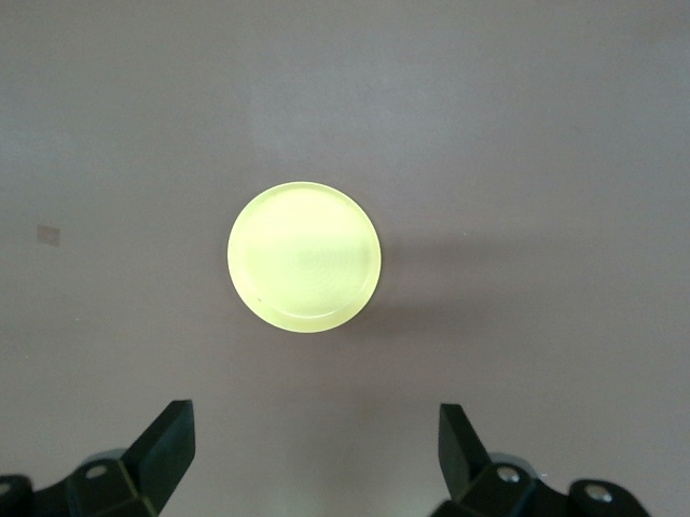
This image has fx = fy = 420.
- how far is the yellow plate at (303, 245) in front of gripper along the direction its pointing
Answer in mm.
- ~357 millimeters
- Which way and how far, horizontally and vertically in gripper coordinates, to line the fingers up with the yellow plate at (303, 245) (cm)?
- 4.0 centimeters left and 3.7 centimeters up
